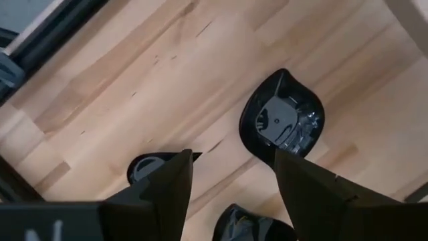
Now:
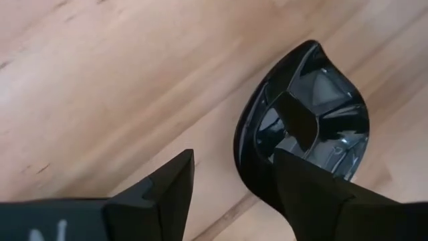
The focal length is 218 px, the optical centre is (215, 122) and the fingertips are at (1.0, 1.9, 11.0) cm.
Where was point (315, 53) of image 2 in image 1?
[286, 76]
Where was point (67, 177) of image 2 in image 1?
[160, 144]
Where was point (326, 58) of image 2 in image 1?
[293, 78]
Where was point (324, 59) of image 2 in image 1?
[292, 79]
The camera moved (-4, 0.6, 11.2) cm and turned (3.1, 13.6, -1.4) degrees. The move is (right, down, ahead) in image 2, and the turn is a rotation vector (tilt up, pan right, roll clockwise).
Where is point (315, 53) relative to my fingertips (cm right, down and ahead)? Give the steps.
In image 1: (286, 76)
Lens distortion: small
With the camera's turn undone = (286, 76) rotated by (-3.1, -13.6, 1.4) degrees = (232, 91)
Shift in x = 232 - 315 = -83 px
Pixels from centre = 232 - 215 = 17 px
Depth = (focal length * move right - pixels from centre * move ahead) / shift = (218 * (-4) - 17 * 11.2) / (-83) = (-872 - 190.4) / (-83) = -1062.4 / (-83) = 12.8 cm
Right of the camera = (x - centre x) * depth / focal length = (315 - 215) * 12.8 / 218 = 5.9 cm
Down from the camera = (y - centre y) * depth / focal length = (53 - 122) * 12.8 / 218 = -4.1 cm
Offset = (right, down, depth) - fingertips = (5.9, -4.1, 12.8) - (1.0, 1.9, 11.0) = (4.9, -6.0, 1.8) cm
Between the fingers? no
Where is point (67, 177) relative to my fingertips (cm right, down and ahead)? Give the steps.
In image 1: (160, 144)
Lens distortion: small, but the parallax is too slight for a reliable depth
Estimated depth ≈ 12.2 cm
Right of the camera = (x - centre x) * depth / focal length = (67 - 215) * 12.2 / 218 = -8.3 cm
Down from the camera = (y - centre y) * depth / focal length = (177 - 122) * 12.2 / 218 = 3.1 cm
Offset = (right, down, depth) - fingertips = (-8.3, 3.1, 12.2) - (1.0, 1.9, 11.0) = (-9.3, 1.2, 1.2) cm
Between the fingers? no
